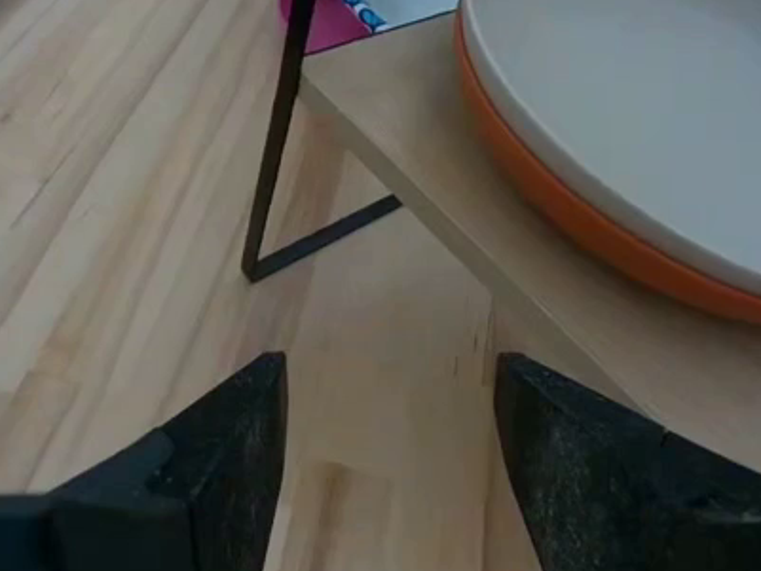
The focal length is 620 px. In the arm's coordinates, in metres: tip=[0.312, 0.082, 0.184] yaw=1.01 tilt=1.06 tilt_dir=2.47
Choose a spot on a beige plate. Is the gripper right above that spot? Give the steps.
Beige plate: at (684, 105)
Spot straight below the gripper: below the picture
Offset right in the picture ≈ 0.131 m
Offset up in the picture ≈ 0.154 m
Picture right, in the arm's axes = (cos(yaw), sin(yaw)) = (cos(1.01), sin(1.01)) = (0.532, 0.847)
Picture up, in the arm's axes = (-sin(yaw), cos(yaw)) = (-0.847, 0.532)
Move = offset right × picture right + offset up × picture up = 0.131 × (0.532, 0.847) + 0.154 × (-0.847, 0.532) = (-0.061, 0.193) m
Goal = tip + move = (0.312, 0.082) + (-0.061, 0.193) = (0.251, 0.275) m
Distance to move = √((-0.061)² + 0.193²) = 0.202 m
Lined up (within 0.02 m)? 0.202 ≥ 0.02, so no
